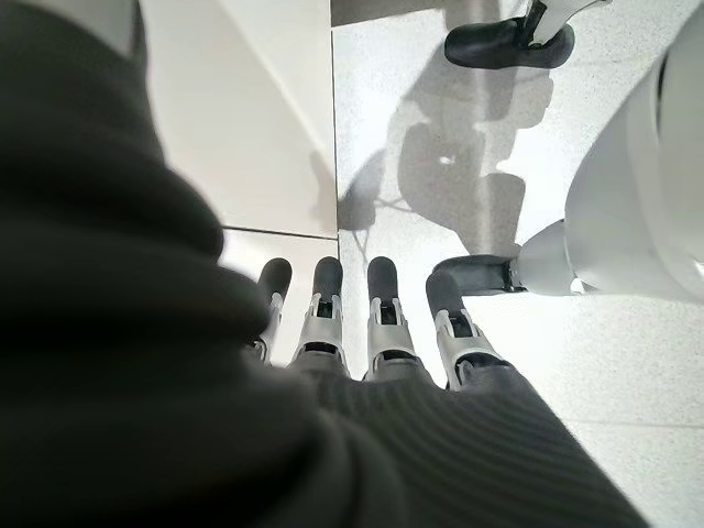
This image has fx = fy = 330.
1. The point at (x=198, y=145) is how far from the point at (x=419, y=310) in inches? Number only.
17.7
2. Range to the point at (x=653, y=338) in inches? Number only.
18.3
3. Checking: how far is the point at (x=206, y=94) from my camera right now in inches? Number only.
8.8
